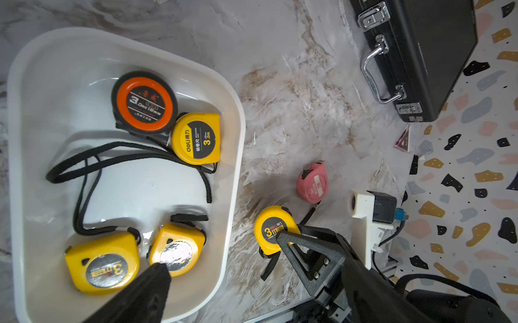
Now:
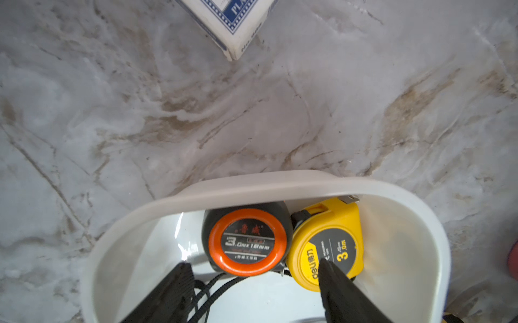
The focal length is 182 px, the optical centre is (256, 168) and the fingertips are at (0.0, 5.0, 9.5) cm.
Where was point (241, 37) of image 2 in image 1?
out of view
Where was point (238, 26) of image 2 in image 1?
out of view
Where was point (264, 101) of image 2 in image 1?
[173, 38]
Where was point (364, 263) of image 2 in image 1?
[220, 152]
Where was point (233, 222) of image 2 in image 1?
[139, 85]
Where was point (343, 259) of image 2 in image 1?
[207, 144]
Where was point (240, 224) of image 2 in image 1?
[143, 89]
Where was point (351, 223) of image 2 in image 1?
[214, 124]
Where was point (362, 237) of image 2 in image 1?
[220, 135]
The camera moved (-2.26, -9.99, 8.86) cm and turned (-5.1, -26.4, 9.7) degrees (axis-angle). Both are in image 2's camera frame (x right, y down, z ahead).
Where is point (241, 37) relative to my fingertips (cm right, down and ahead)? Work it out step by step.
Match in image 1: out of view, so can't triangulate
Estimated depth ≈ 9.7 cm
Right of the camera ≈ -0.8 cm
Down from the camera ≈ -6.5 cm
Offset = (right, down, depth) − fingertips = (-0.8, -6.5, 9.7) − (0.0, 5.0, 9.5) = (-0.8, -11.5, 0.2) cm
If I closed now, would that point be between the fingertips? no
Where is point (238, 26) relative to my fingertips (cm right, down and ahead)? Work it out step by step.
Match in image 1: out of view, so can't triangulate
Estimated depth ≈ 9.5 cm
Right of the camera ≈ -0.9 cm
Down from the camera ≈ -7.0 cm
Offset = (right, down, depth) − fingertips = (-0.9, -7.0, 9.5) − (0.0, 5.0, 9.5) = (-0.9, -12.0, 0.0) cm
If I closed now, would that point be between the fingertips? no
